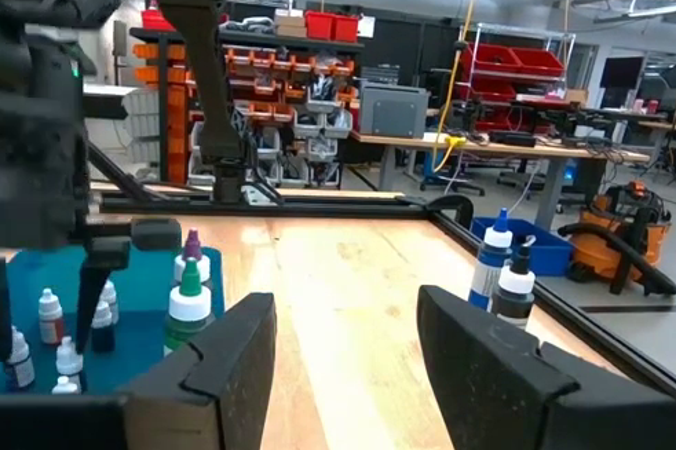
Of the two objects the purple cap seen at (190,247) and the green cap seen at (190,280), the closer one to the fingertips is the green cap.
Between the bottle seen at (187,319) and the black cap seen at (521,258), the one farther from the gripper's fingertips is the black cap.
